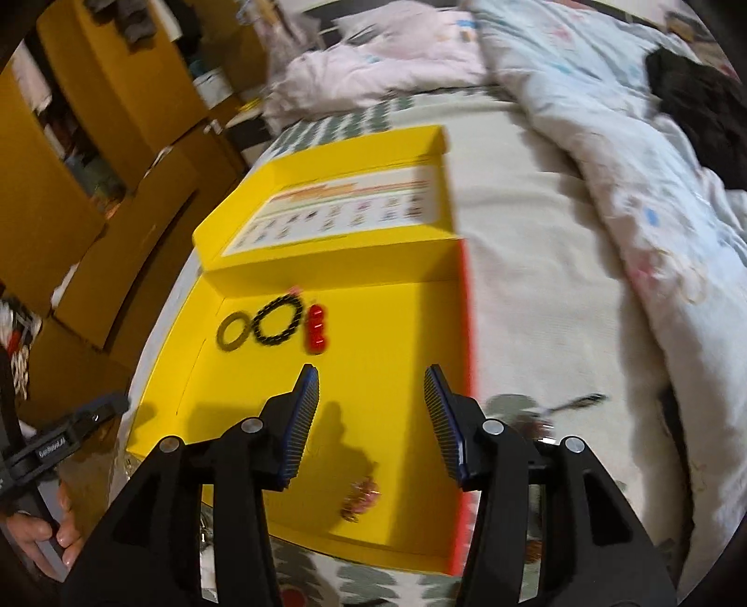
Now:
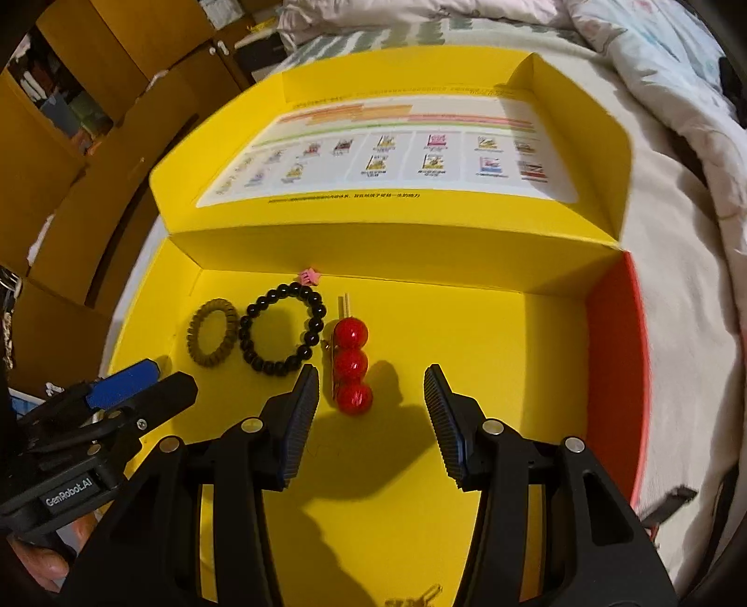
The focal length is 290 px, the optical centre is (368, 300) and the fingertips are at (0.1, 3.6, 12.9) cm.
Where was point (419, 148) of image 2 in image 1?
[353, 211]
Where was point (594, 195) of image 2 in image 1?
[445, 216]
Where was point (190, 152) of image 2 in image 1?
[217, 221]
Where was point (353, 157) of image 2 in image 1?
[316, 221]
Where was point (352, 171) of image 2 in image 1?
[315, 228]
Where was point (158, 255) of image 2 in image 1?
[194, 288]
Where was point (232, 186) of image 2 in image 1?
[244, 243]
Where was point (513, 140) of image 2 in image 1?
[409, 196]
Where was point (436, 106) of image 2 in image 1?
[371, 181]
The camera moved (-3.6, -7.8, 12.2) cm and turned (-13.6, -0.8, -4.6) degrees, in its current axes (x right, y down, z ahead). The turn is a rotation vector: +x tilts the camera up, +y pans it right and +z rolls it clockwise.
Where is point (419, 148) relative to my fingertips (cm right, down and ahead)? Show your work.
Same point in image 1: (353, 211)
Lens distortion: too large to triangulate
Depth by eye ≈ 17.3 cm
Right of the camera ≈ 3.4 cm
Down from the camera ≈ -10.2 cm
Offset = (right, down, depth) - fingertips = (3.4, -10.2, 17.3) - (0.1, 3.6, 12.9) = (3.3, -13.8, 4.4) cm
Between the fingers? no
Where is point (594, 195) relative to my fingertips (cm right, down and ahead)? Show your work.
Same point in image 1: (445, 216)
Lens distortion: too large to triangulate
Depth by eye ≈ 12.1 cm
Right of the camera ≈ 13.0 cm
Down from the camera ≈ -6.0 cm
Offset = (right, down, depth) - fingertips = (13.0, -6.0, 12.1) - (0.1, 3.6, 12.9) = (12.9, -9.6, -0.8) cm
Between the fingers? no
